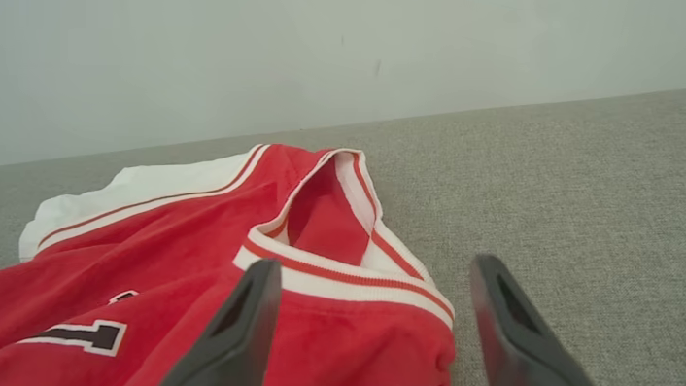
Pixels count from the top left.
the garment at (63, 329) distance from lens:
18.4 cm
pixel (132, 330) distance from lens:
18.4 cm
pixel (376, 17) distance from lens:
51.4 cm
